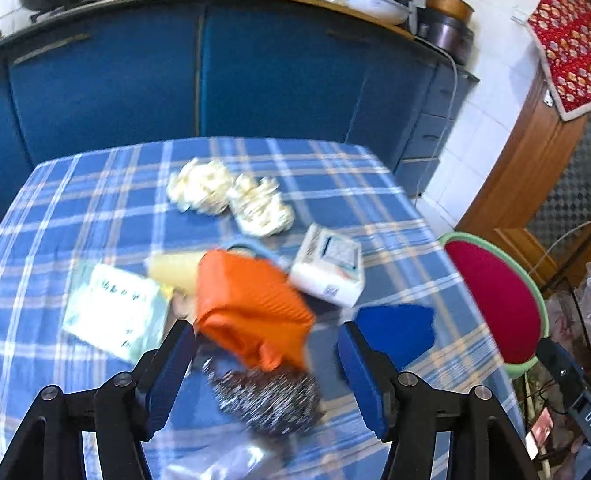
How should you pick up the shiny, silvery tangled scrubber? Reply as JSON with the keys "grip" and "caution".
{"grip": "close gently around the middle of the bundle", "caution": "lift slowly, as loose strands could snag on nearby things"}
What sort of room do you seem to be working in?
It looks like a kitchen, with blue cabinets along the wall.
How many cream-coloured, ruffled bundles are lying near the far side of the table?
There are two cream-coloured ruffled bundles.
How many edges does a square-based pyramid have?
A square-based pyramid has eight edges.
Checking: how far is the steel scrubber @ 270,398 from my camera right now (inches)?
5.0 in
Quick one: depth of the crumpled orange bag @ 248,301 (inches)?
5.6 in
